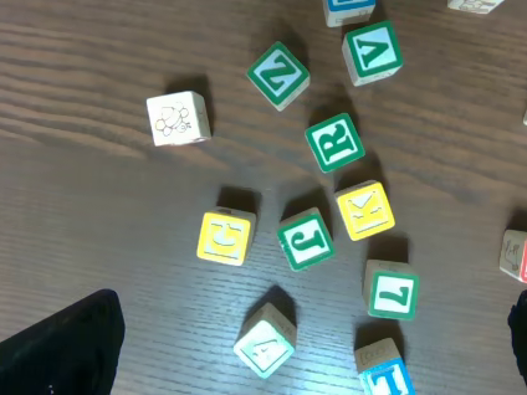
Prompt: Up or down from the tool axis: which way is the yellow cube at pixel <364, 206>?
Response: It's down in the gripper's frame.

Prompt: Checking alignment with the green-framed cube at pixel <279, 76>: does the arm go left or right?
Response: Confirmed: left.

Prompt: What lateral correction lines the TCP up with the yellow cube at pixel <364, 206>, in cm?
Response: About 3.3 cm right, I think.

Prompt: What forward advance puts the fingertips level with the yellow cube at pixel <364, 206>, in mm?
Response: Approximately 150 mm.

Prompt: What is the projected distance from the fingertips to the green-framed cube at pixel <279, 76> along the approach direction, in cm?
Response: I'd say 18.2 cm.

